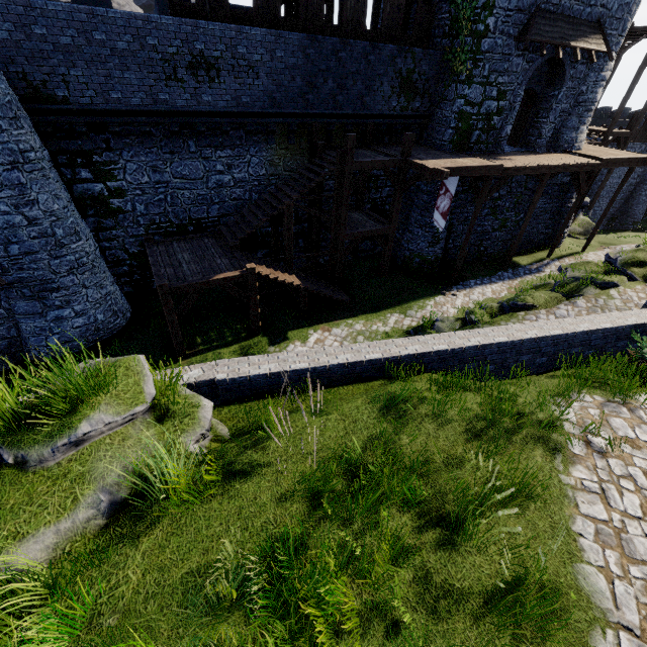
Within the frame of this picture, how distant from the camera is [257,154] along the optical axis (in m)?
14.6

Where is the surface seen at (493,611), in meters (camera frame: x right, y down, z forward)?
(1.77, 2.99, 3.37)

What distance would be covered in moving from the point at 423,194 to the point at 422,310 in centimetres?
662

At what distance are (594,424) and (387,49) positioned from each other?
16.6 meters

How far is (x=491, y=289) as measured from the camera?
17516mm

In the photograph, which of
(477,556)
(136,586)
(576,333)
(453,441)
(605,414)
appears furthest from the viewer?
(576,333)

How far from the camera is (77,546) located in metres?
3.54

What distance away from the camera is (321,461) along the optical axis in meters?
4.43

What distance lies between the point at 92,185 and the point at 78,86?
127 inches

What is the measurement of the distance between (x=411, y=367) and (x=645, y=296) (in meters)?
13.0

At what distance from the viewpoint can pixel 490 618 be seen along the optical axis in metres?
3.32

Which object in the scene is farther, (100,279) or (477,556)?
(100,279)

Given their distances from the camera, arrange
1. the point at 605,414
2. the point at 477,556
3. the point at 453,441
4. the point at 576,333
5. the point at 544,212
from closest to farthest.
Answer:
the point at 477,556, the point at 453,441, the point at 605,414, the point at 576,333, the point at 544,212

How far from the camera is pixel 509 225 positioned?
2038cm

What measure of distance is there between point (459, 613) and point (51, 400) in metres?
5.17

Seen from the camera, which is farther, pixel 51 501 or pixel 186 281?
pixel 186 281

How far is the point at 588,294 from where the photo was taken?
13.5m

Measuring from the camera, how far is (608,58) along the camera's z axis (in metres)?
17.0

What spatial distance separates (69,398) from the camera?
4020 millimetres

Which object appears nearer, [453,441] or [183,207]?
[453,441]

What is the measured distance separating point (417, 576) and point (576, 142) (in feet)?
81.1

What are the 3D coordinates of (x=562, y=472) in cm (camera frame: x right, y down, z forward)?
(344, 215, 466)

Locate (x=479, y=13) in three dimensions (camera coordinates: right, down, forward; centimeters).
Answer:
(663, -1315, 1373)
